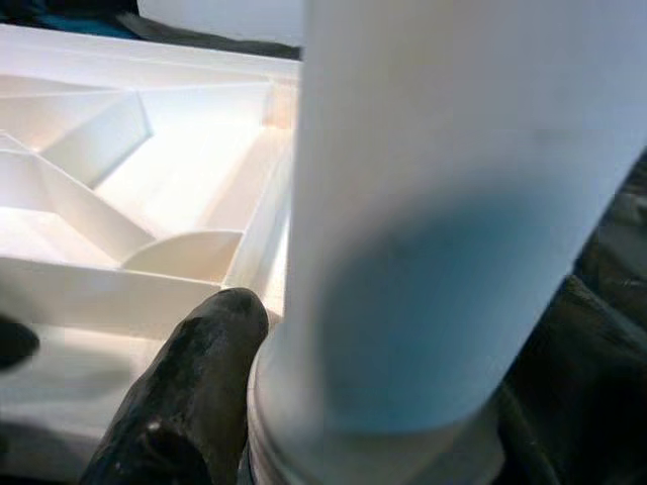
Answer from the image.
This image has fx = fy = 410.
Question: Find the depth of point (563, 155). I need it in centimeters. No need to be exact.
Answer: 6

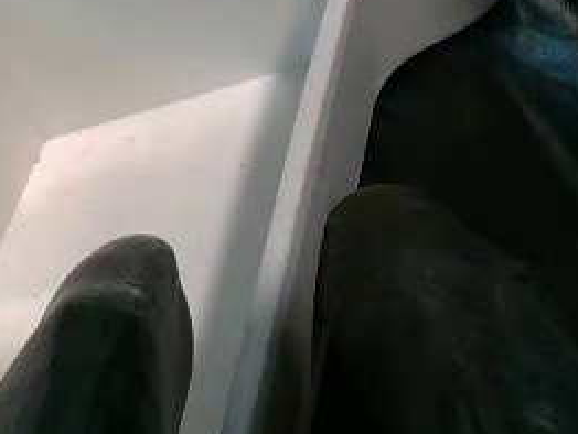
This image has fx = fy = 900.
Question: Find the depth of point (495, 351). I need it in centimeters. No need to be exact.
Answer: 7

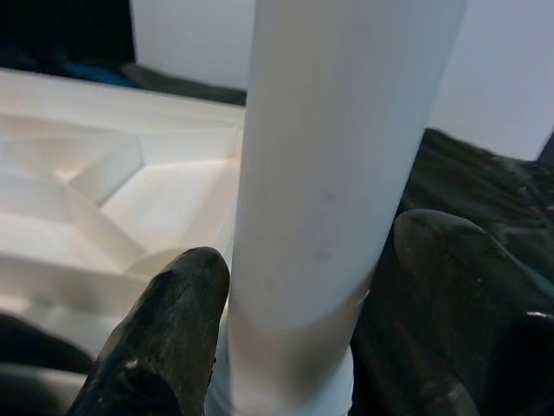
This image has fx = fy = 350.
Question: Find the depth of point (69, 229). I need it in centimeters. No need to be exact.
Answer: 24

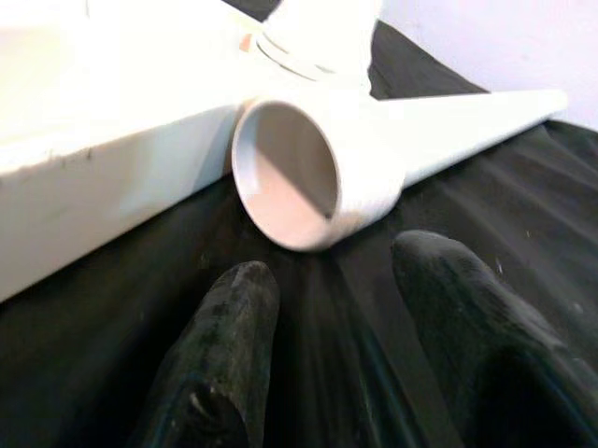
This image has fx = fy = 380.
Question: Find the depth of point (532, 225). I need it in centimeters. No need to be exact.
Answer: 22

